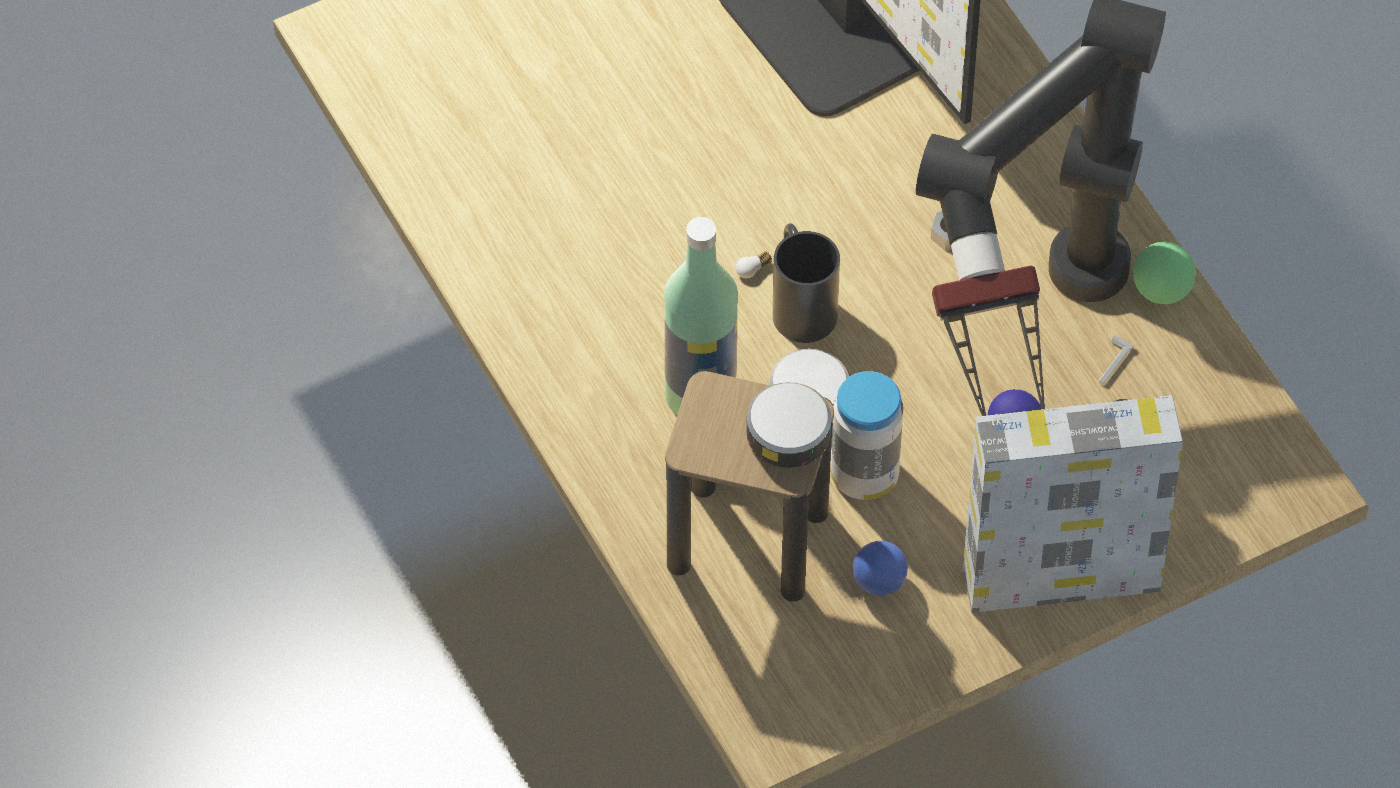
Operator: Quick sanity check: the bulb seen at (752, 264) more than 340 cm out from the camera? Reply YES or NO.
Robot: YES.
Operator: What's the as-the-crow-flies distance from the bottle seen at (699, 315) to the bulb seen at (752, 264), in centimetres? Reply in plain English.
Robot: Straight line: 26 cm.
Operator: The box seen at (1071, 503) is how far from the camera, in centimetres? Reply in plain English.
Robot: Roughly 507 cm.
